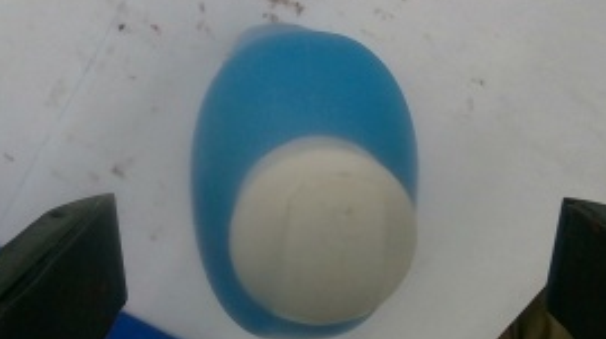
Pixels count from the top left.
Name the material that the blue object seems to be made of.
It seems to be made of plastic.
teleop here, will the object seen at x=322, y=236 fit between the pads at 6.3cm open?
Yes.
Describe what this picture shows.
A blue oval object with a round off-white part on it sits on a marked white surface between two dark gripper jaws.
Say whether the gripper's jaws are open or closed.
Open
